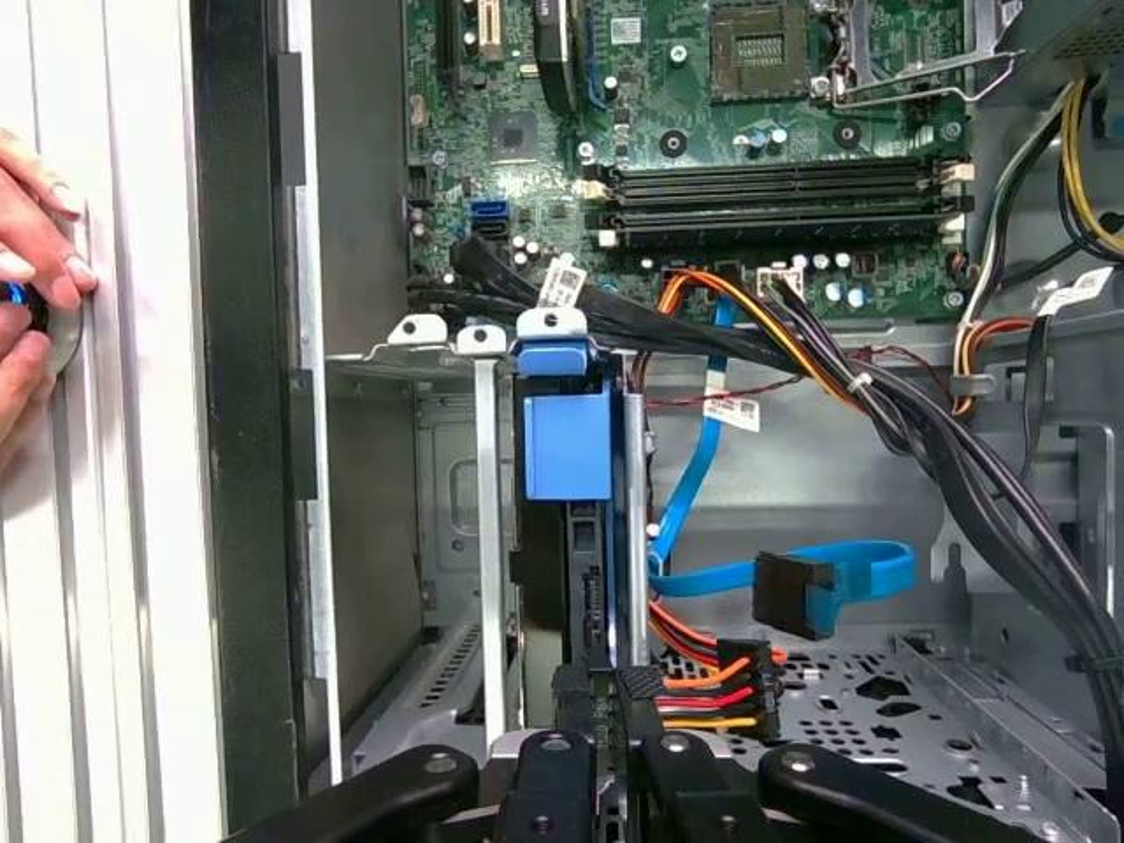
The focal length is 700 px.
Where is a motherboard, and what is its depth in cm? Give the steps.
Location: (634, 139)
Endpoints: (410, 160), (966, 160)
Apparent size = 966 − 410 = 556 px
Physical size ≈ 23.9 cm
Distance = focal length × physical size ÷ apparent size = 700 × 23.9 ÷ 556 = 30.1 cm
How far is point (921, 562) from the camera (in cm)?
32.2
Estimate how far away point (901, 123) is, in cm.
29.9
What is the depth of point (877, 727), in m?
0.244
